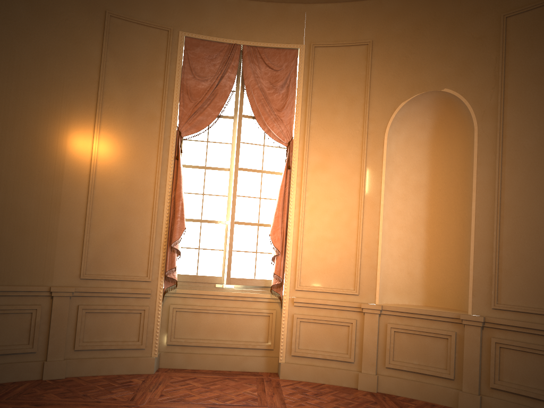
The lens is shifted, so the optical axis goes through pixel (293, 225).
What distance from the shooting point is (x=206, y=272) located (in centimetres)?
541

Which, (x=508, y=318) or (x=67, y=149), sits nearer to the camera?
(x=508, y=318)

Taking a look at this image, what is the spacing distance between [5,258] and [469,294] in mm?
4367

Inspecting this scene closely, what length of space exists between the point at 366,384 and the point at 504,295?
5.37 ft

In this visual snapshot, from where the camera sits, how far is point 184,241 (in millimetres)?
5403

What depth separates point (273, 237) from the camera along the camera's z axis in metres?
5.18

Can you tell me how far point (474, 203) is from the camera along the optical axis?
455cm

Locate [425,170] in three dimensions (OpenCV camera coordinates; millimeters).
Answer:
(1483, -617, 5293)

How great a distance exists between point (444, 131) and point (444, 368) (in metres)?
2.52

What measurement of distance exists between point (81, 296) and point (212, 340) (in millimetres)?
1485

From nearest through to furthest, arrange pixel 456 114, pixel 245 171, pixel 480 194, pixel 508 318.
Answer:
pixel 508 318
pixel 480 194
pixel 456 114
pixel 245 171

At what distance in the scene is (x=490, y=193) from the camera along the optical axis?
4461mm

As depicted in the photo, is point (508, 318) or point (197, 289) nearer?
point (508, 318)

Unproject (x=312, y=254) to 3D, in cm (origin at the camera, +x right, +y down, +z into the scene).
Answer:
(21, 32, 520)

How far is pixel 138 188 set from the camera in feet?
16.6

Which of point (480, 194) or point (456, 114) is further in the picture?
point (456, 114)

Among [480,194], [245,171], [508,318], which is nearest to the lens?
[508,318]

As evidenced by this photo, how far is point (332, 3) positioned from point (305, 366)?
13.4ft

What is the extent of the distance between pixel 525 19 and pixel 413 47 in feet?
3.60

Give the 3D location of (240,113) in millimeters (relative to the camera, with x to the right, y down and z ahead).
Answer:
(-616, -1291, 5440)

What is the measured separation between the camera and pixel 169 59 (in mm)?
5207

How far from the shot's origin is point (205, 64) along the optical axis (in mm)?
5324

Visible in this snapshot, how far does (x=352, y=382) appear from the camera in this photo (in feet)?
16.2
